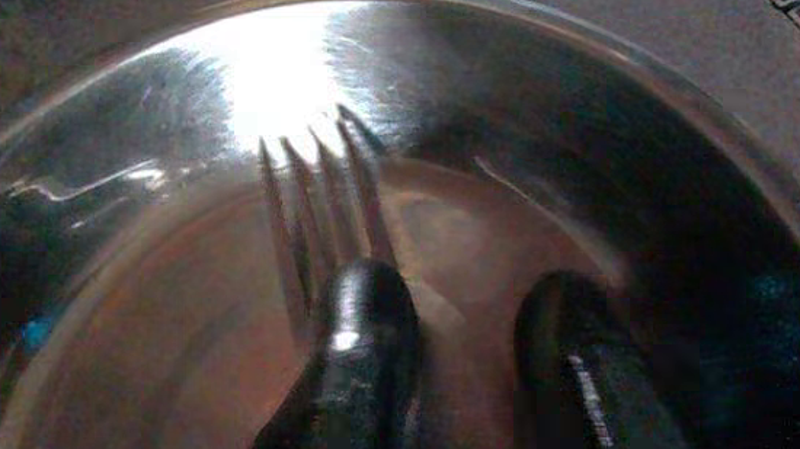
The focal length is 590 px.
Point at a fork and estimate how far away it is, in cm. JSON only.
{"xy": [325, 205], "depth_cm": 12.5}
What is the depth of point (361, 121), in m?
0.124
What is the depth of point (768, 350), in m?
0.089
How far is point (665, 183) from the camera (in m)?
0.101
